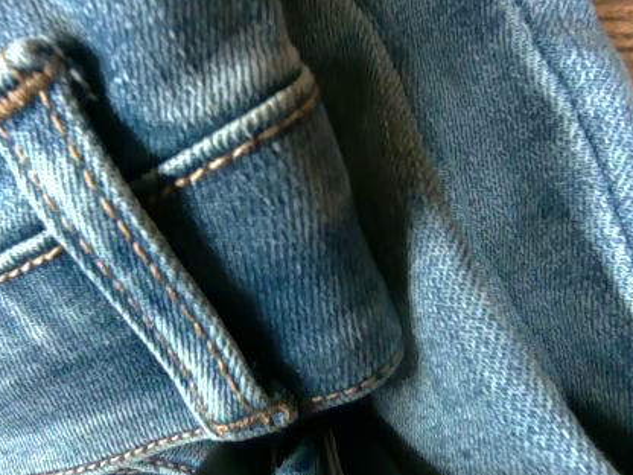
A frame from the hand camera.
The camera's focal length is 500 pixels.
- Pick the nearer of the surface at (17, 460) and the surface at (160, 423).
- the surface at (160, 423)
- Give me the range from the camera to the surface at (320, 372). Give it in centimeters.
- approximately 8.0 centimeters
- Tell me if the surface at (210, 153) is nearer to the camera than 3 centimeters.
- no
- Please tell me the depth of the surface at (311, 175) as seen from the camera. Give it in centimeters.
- approximately 7.5 centimeters
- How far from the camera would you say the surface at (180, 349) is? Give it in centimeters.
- approximately 7.9 centimeters
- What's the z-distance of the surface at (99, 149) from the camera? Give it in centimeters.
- approximately 7.4 centimeters
